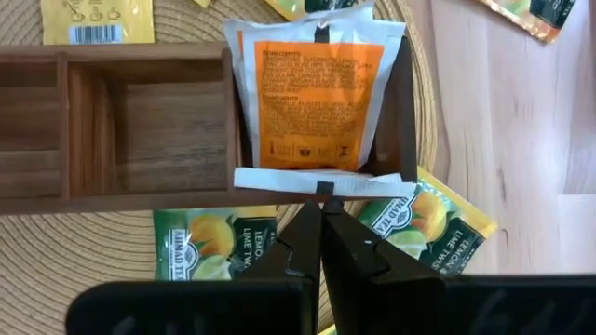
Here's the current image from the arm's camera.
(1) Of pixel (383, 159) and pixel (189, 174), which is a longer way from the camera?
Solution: Pixel (189, 174)
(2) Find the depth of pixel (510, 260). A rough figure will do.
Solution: 8 in
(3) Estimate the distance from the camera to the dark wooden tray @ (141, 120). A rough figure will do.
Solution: 7 in
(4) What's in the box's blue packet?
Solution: No blue packet there; it's orange and white.
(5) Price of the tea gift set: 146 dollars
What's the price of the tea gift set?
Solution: 146 dollars
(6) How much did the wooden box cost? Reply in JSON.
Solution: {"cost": null, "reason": "can't tell from the photo"}
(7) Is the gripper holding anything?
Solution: It doesn't clearly appear to be holding anything, though its tip is right by the white packet at the box's edge.
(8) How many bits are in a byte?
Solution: Eight bits
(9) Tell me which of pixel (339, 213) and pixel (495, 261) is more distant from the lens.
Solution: Pixel (495, 261)
